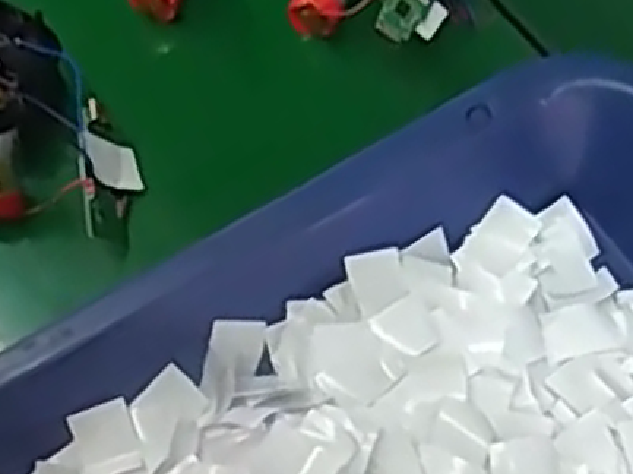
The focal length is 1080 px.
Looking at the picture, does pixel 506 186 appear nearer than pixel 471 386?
No

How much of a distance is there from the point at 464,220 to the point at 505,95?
3.6cm

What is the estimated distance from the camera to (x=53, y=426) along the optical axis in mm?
269

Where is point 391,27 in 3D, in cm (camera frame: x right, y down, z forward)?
(2.1, -5.9, 31.5)

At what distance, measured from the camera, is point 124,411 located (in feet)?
0.90

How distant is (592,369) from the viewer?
0.28 m

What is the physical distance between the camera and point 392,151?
292 millimetres

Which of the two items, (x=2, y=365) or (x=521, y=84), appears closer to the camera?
(x=2, y=365)

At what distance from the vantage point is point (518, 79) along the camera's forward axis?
0.975 feet

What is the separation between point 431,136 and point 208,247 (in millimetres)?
67

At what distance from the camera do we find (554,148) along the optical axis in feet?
0.99

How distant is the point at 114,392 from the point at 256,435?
1.54 inches

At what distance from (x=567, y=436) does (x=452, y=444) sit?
1.15 inches

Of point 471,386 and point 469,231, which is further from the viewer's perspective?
point 469,231

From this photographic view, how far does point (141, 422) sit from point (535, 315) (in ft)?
0.36

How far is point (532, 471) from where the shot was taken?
0.26 m

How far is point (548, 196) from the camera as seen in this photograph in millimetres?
311

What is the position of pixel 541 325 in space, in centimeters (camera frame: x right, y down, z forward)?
(6.1, 2.4, 28.9)

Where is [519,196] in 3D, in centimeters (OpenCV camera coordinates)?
(5.8, -1.1, 30.9)

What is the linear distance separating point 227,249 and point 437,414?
0.07 meters

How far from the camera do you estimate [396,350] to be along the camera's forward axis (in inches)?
10.96
